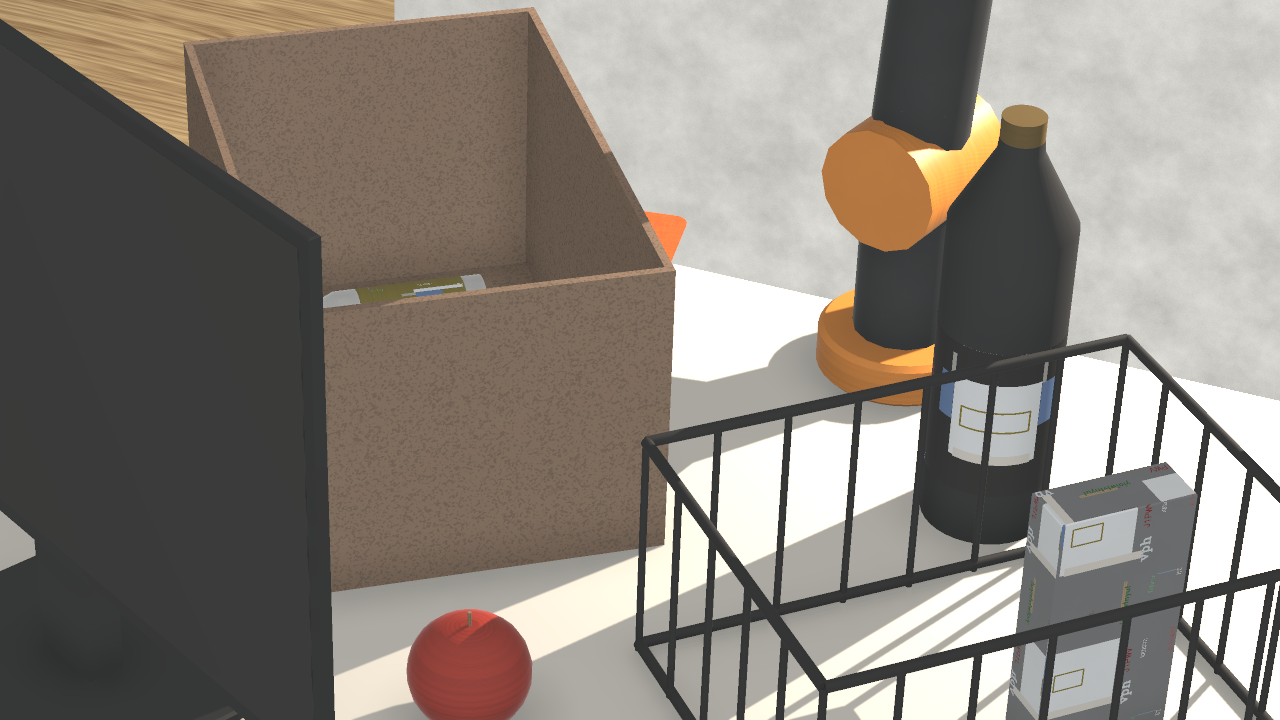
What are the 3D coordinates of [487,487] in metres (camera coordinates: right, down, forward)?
(-0.101, 0.084, 2.136)

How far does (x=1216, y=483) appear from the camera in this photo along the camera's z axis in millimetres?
2284

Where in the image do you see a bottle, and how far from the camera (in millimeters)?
(995, 321), 2117 millimeters

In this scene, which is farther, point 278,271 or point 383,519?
point 383,519

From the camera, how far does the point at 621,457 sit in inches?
84.75

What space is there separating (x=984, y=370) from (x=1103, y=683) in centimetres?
22.3

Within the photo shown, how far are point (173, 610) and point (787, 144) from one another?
1087 millimetres

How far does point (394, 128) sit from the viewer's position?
2.40 metres

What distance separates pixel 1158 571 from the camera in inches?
77.53

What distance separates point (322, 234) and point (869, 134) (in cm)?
44.4

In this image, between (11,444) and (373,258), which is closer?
(11,444)

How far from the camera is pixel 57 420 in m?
1.93

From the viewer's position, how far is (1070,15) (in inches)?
105.56

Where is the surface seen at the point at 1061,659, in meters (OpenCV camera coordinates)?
(0.258, 0.183, 1.976)

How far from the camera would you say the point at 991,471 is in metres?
2.18

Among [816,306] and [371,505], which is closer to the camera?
[371,505]

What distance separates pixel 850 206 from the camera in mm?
2294

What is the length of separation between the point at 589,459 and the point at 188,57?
435 mm
